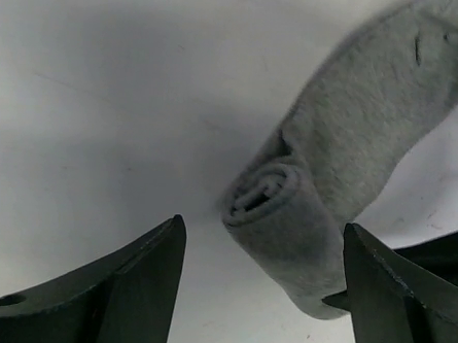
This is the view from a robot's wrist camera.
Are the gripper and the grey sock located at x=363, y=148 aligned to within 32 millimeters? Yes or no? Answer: No
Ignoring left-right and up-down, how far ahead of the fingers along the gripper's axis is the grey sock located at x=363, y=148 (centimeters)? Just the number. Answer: 6.6
